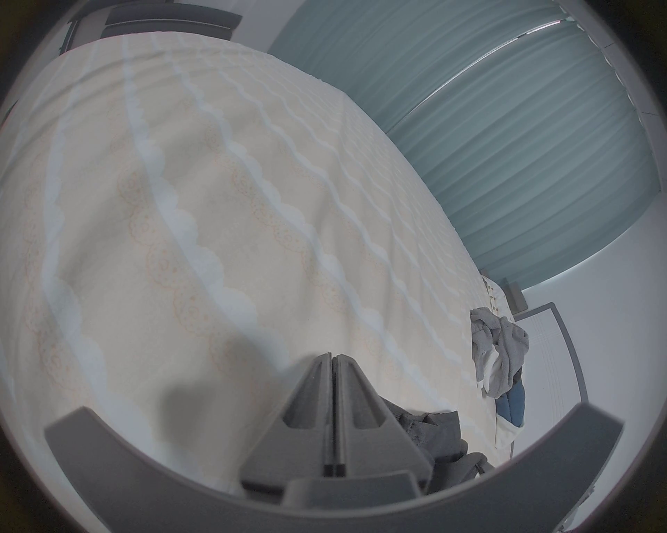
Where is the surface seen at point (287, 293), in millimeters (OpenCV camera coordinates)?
(-28, 16, 110)

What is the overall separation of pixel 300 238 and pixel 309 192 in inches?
2.30

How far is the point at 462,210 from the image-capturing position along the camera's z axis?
1135 mm

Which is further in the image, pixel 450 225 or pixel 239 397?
pixel 450 225

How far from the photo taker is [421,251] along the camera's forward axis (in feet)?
0.99

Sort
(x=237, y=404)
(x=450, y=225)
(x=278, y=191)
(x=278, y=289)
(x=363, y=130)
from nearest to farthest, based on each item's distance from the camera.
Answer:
(x=237, y=404), (x=278, y=289), (x=278, y=191), (x=363, y=130), (x=450, y=225)

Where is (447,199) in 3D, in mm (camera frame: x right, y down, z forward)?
(864, -508, 1156)

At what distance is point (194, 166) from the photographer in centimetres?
9.8

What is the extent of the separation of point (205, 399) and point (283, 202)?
139 millimetres

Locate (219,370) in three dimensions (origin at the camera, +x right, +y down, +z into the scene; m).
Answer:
(-0.053, 0.049, 0.069)

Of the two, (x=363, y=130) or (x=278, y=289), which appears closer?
(x=278, y=289)

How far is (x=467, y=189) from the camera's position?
3.430 ft

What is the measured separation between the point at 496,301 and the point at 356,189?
1135 mm

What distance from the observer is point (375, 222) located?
227mm

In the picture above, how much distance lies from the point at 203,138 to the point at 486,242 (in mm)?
1668

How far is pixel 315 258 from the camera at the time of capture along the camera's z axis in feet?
0.45

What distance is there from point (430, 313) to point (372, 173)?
0.27 meters

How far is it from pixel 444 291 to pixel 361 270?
0.760 ft

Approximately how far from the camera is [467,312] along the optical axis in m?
0.36

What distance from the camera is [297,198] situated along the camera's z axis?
0.15 metres

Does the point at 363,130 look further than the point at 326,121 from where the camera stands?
Yes

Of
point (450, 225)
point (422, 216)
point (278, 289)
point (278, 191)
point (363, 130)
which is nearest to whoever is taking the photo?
point (278, 289)

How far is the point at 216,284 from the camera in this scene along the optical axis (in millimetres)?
85
